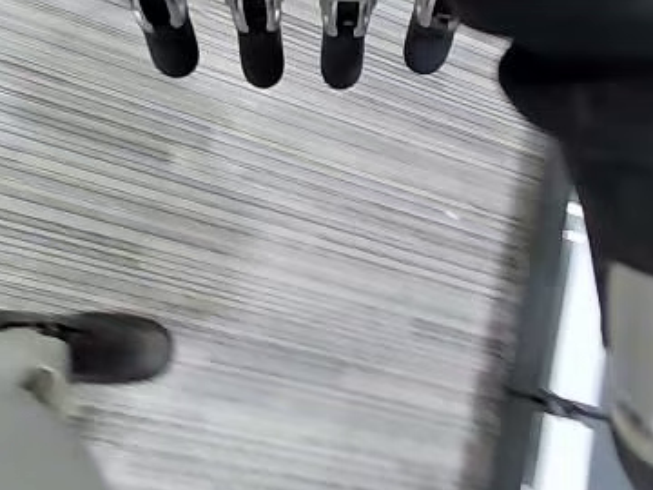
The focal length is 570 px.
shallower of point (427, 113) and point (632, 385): point (632, 385)
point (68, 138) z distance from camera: 22.4 inches
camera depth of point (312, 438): 23.9 inches
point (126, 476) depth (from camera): 22.2 inches
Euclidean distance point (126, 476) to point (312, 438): 7.2 inches
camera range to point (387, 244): 25.0 inches
